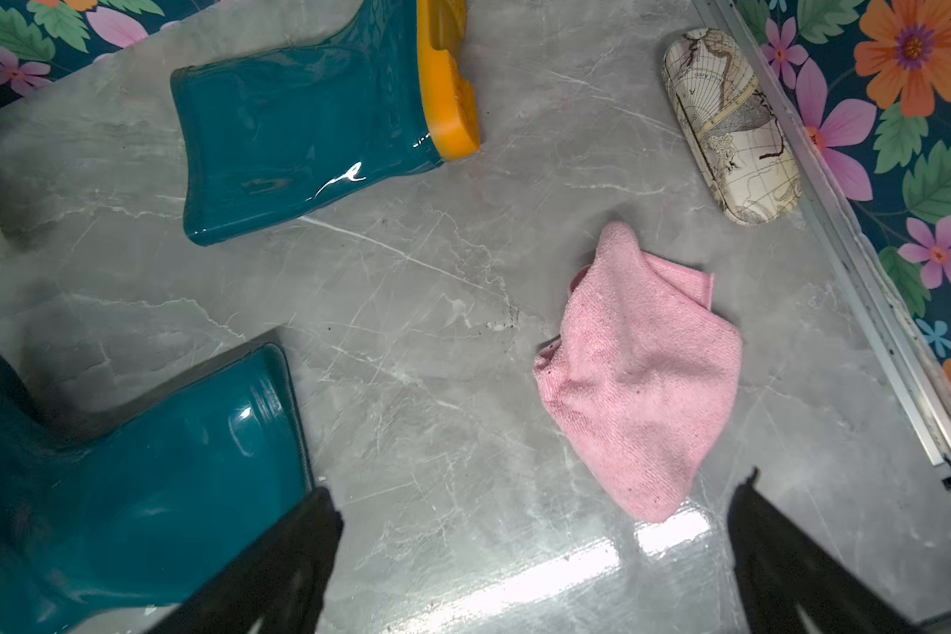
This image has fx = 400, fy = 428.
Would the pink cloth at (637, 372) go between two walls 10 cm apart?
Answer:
no
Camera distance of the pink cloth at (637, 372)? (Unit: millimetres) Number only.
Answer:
293
